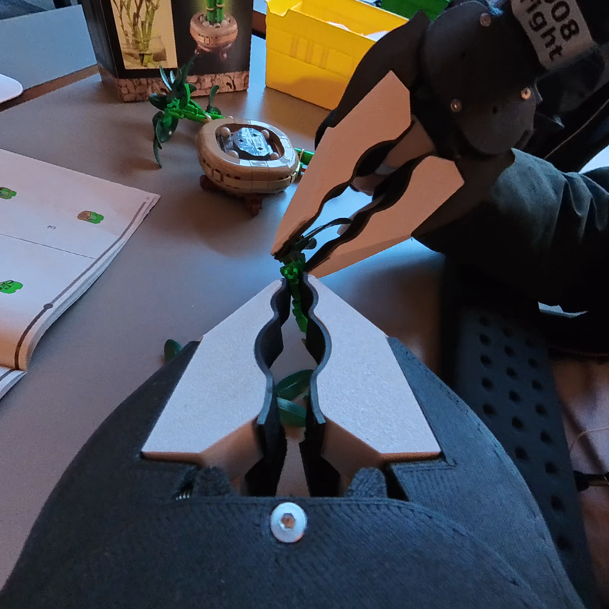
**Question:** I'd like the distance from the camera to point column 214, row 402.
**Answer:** 75mm

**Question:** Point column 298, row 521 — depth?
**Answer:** 51mm

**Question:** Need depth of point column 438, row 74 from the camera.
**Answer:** 150mm

